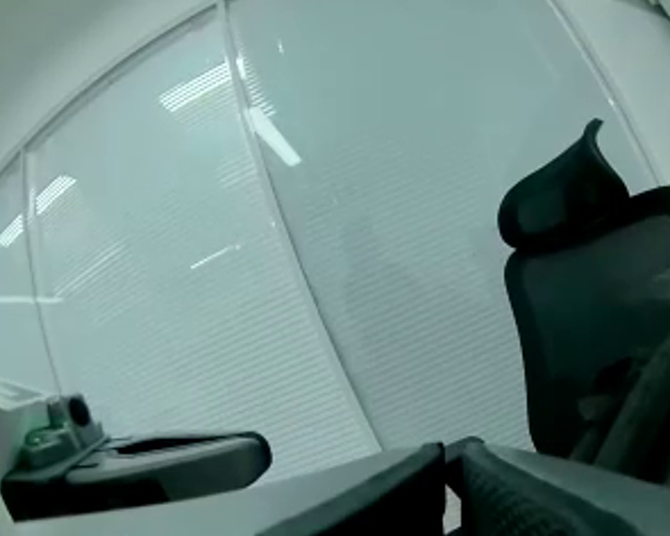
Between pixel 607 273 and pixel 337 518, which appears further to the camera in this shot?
pixel 607 273

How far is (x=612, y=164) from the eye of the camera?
864mm

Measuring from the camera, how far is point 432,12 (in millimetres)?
1077

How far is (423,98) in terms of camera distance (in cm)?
105.0

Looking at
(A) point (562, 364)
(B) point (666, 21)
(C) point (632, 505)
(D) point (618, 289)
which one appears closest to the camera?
(C) point (632, 505)

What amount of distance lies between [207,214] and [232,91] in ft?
1.511

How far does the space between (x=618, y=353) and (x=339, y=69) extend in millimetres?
1198

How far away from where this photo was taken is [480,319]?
3.091 feet

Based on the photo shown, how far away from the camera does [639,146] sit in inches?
32.84

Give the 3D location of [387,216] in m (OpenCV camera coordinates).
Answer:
(0.155, -0.157, 1.043)

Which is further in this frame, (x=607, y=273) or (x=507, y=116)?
(x=507, y=116)

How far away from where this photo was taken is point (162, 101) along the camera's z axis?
1.320m

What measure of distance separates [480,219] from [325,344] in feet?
1.990

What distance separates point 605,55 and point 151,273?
182.5 centimetres

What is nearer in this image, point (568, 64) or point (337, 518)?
point (337, 518)

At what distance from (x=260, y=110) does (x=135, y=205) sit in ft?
1.906

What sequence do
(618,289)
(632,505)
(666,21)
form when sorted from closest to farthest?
1. (632,505)
2. (618,289)
3. (666,21)

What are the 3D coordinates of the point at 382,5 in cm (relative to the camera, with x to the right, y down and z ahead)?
(11.8, -99.5, 112.9)

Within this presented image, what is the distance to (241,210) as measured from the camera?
116.7cm

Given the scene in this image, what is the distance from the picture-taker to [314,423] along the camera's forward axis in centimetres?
104.1

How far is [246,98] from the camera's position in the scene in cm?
121.8

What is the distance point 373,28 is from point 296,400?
1.306 m

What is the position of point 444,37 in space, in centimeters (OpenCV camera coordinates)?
(33.9, -83.5, 105.6)
